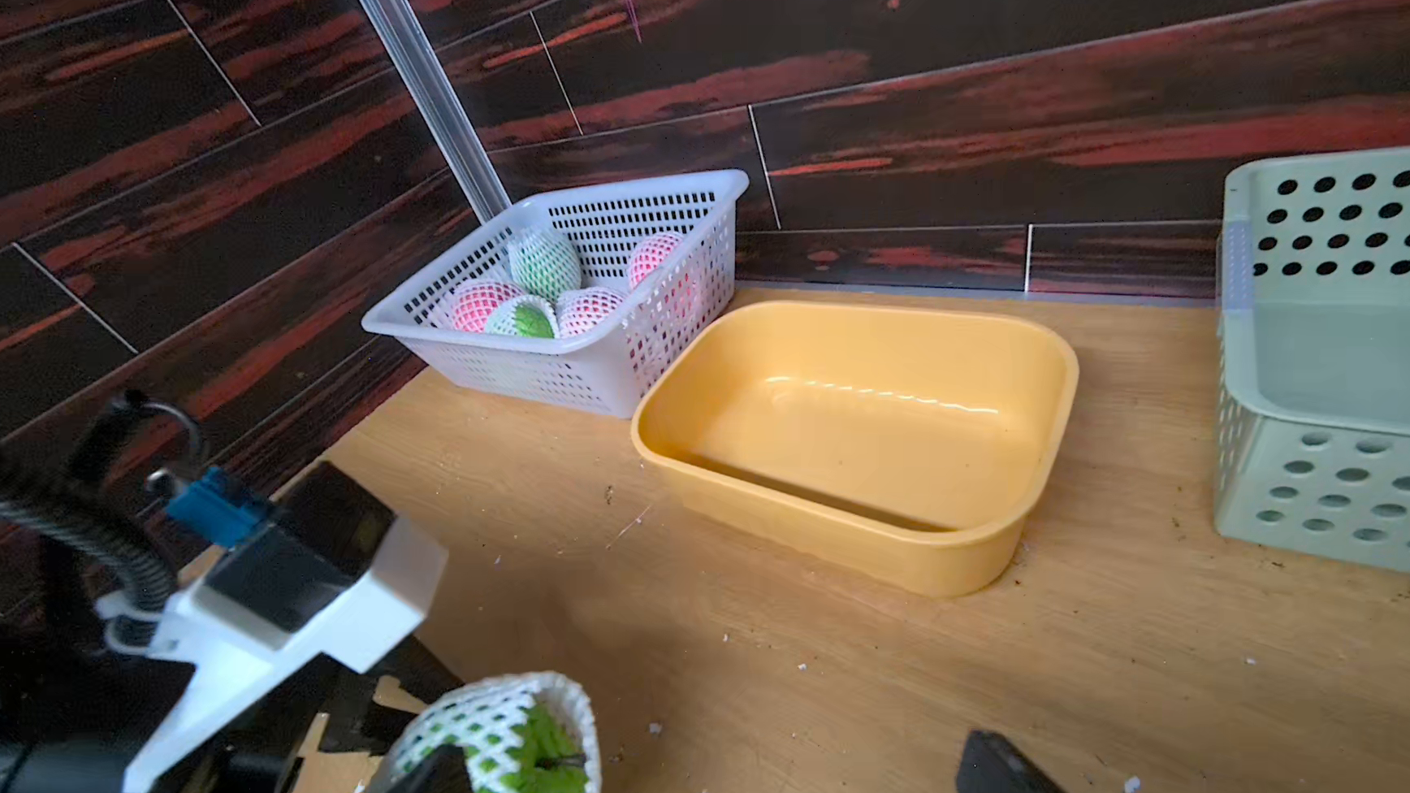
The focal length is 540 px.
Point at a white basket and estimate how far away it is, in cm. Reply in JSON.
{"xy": [595, 370], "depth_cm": 41.6}
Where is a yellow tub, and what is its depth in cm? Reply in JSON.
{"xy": [861, 431], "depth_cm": 37.6}
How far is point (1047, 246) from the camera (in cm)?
42.4
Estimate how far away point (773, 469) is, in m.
0.380
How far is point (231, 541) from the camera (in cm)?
14.5
